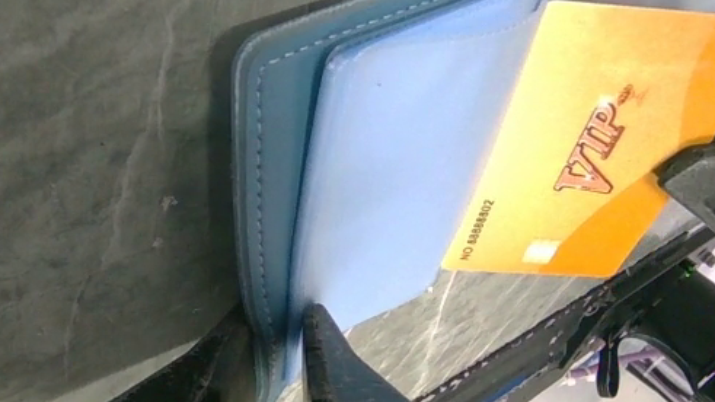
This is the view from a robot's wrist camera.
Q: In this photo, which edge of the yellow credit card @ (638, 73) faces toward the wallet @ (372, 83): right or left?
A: left
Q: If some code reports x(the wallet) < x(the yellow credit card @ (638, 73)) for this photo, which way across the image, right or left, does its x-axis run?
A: right
